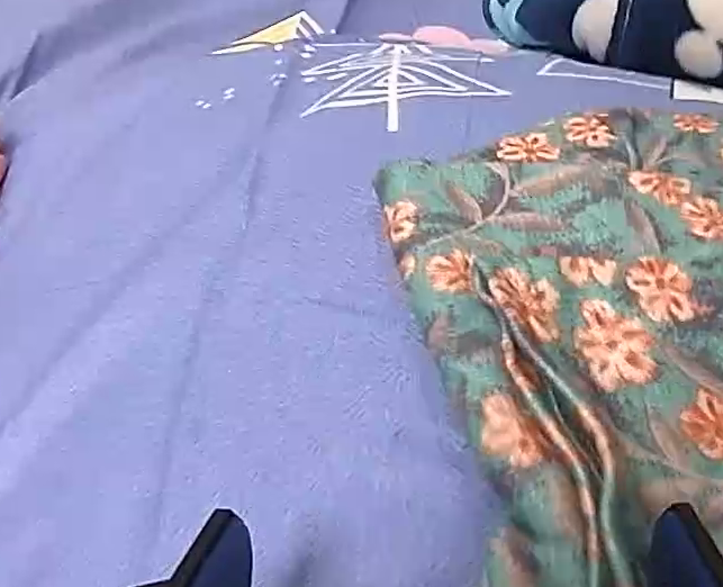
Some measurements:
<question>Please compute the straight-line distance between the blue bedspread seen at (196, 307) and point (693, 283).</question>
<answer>14.2 cm</answer>
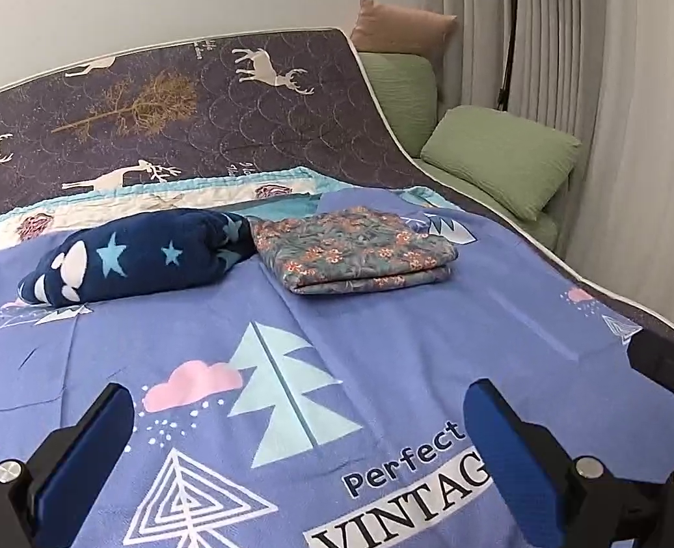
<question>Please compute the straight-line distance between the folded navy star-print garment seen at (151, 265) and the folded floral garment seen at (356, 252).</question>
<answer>24.0 cm</answer>
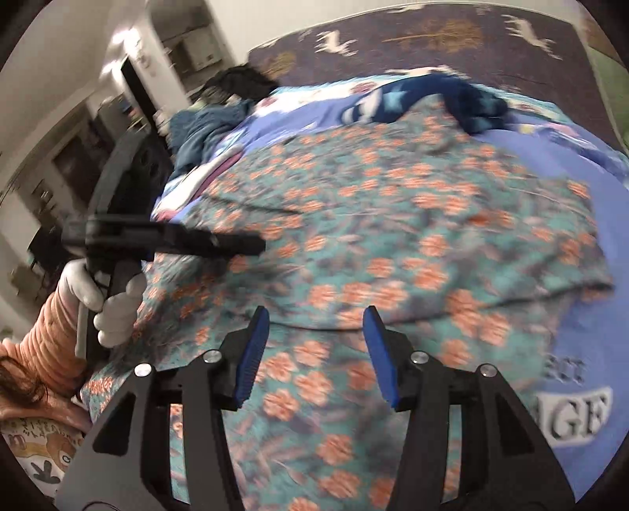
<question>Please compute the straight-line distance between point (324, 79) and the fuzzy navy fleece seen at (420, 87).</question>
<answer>83.6 cm</answer>
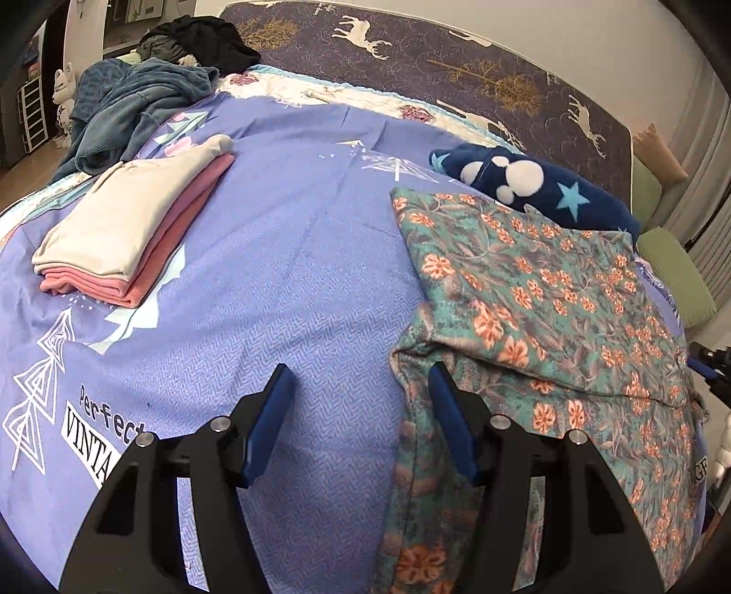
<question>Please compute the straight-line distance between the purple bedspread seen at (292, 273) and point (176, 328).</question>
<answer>8.2 cm</answer>
